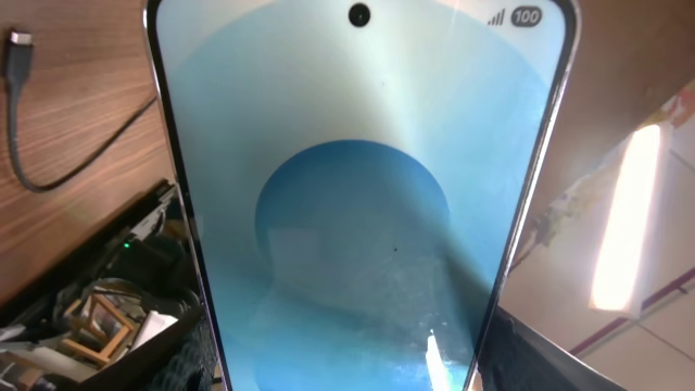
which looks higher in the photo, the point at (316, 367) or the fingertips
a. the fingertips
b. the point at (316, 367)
a
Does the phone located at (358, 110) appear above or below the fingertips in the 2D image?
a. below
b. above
b
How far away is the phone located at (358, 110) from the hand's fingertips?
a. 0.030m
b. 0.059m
b
